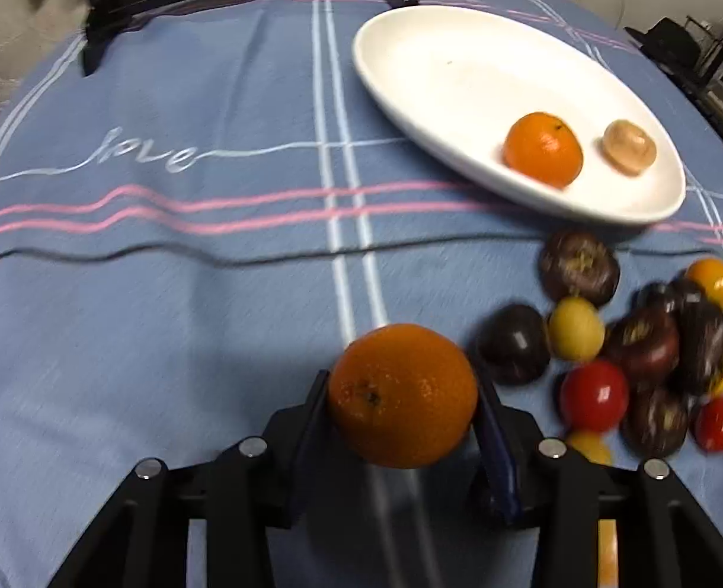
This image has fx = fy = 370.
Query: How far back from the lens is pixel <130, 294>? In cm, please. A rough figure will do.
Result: 14
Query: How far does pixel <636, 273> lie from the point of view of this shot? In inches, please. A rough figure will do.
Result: 7
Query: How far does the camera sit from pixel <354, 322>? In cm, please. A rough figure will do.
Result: 15
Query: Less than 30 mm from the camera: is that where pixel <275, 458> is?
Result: nope
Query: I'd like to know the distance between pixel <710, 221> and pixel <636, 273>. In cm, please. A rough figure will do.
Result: 15
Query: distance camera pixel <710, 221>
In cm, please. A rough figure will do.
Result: 20
